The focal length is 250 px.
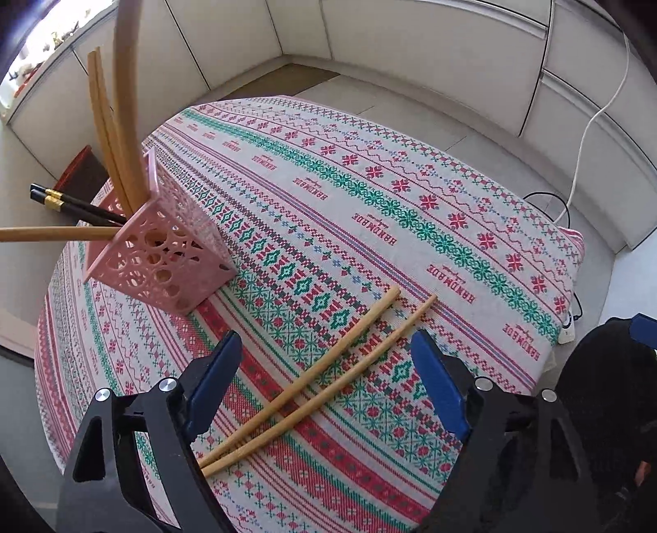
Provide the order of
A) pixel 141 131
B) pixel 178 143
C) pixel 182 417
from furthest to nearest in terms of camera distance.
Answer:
pixel 141 131, pixel 178 143, pixel 182 417

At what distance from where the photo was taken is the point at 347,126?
251mm

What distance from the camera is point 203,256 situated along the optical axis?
15.9cm

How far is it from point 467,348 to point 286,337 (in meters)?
0.12

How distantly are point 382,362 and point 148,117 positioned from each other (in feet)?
4.02

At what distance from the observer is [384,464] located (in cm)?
12.1

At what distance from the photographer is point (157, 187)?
0.11 m

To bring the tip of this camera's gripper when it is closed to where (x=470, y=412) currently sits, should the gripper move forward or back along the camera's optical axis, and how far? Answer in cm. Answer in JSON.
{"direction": "back", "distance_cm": 6.8}

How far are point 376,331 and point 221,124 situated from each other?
35.9 cm

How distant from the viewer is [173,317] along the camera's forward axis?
0.19 m

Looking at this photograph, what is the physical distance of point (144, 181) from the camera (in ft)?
0.32

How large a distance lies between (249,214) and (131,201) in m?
0.12

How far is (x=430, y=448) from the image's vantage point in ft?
0.39

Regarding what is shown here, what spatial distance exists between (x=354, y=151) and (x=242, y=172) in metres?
0.12

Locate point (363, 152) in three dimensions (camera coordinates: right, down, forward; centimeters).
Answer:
(3.4, -11.3, 22.8)

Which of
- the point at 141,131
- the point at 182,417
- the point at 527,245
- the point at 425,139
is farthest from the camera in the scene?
the point at 141,131

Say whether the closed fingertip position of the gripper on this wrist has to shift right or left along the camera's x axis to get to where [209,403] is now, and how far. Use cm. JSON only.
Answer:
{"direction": "left", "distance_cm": 4.2}

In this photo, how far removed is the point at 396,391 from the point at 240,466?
0.12 m

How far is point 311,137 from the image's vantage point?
0.828ft

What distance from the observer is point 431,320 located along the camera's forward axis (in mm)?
155

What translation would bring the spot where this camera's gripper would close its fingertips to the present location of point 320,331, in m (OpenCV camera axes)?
(-0.005, 0.007, 0.035)

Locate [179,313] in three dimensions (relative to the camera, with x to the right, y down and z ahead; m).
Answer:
(-0.124, 0.037, 0.183)

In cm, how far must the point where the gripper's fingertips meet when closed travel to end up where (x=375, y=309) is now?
4.5

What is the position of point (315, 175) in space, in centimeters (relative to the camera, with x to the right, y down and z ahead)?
(-1.2, -8.7, 22.5)

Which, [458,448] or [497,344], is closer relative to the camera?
[458,448]

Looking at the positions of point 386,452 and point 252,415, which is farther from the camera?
point 252,415
